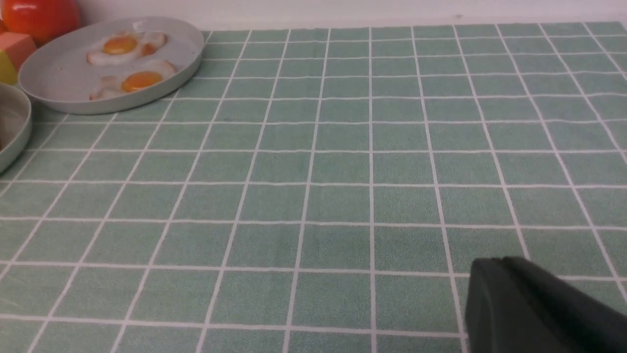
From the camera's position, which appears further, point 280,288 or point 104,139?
point 104,139

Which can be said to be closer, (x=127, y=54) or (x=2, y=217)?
(x=2, y=217)

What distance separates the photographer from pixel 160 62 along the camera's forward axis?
473mm

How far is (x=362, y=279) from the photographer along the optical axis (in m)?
0.277

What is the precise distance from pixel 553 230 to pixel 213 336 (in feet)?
0.744

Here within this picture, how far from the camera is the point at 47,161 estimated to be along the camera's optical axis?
0.382 metres

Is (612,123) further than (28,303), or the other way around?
(612,123)

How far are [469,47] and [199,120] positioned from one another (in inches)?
11.81

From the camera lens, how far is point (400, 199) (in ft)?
1.069

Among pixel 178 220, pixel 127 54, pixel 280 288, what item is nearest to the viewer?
pixel 280 288

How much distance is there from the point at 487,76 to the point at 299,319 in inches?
12.49

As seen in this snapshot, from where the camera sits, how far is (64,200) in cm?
34.6

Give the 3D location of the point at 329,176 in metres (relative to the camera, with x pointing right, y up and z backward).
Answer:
(0.005, 0.006, -0.348)

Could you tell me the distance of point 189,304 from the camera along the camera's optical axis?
0.272 metres

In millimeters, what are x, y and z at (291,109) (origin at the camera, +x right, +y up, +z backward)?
(-30, 72, -421)

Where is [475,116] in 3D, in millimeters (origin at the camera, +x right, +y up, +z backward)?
(135, 60, -395)

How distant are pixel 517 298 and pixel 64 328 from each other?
267 millimetres

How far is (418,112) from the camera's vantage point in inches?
15.97

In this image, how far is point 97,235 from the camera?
0.318 metres

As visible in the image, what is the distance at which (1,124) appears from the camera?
0.417 m

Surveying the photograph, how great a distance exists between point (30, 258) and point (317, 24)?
0.398m

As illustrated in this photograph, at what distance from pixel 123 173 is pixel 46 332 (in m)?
0.140

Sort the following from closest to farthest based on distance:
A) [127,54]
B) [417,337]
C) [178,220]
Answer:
1. [417,337]
2. [178,220]
3. [127,54]
